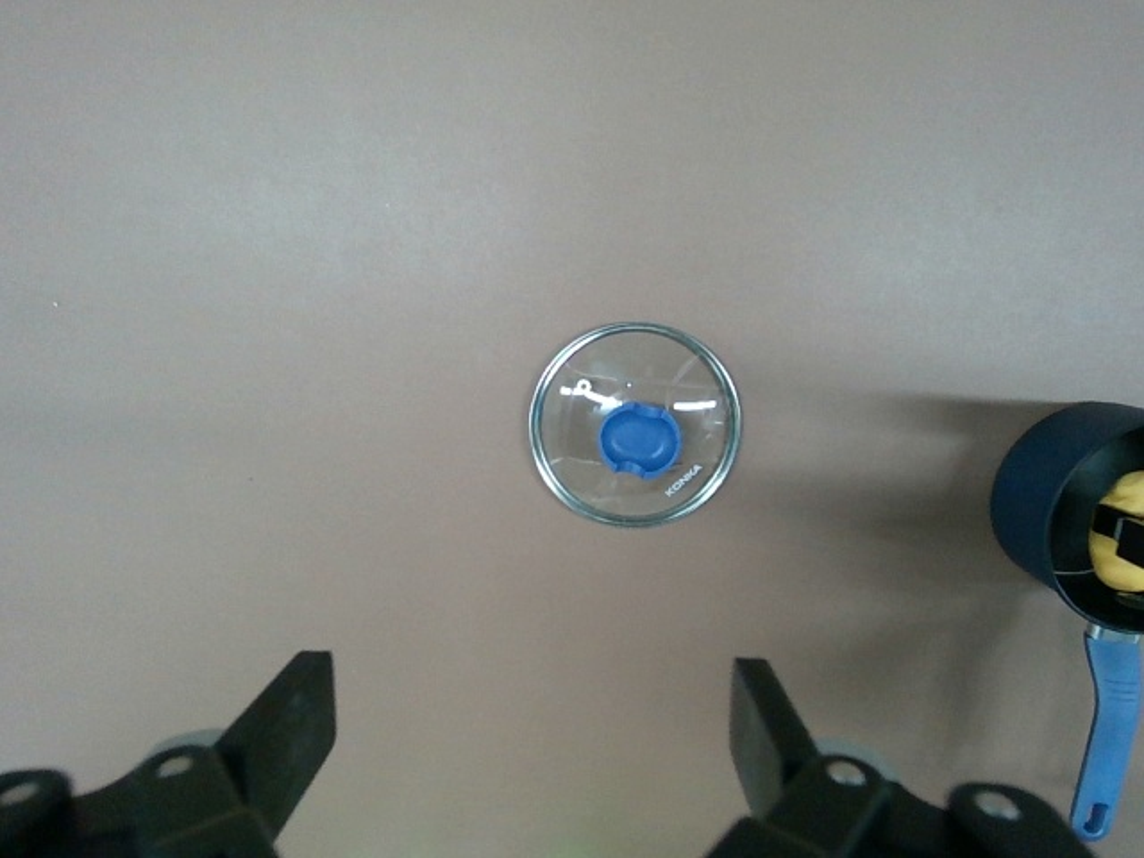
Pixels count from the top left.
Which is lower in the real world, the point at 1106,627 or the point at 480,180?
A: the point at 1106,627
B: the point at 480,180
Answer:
B: the point at 480,180
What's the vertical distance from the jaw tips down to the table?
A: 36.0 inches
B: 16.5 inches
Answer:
B: 16.5 inches
